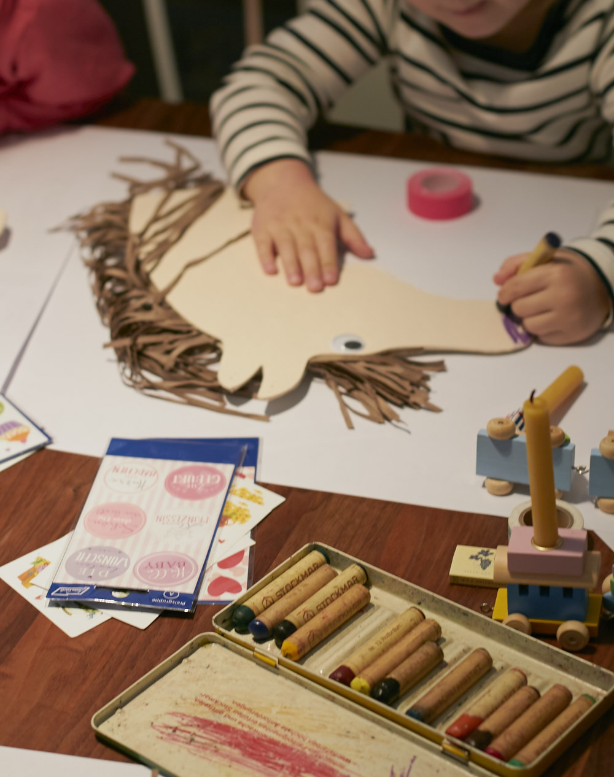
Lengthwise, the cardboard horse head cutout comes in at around 36.5 cm.
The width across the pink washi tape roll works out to 6.0 cm.
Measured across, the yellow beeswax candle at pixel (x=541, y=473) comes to 1.4 cm.
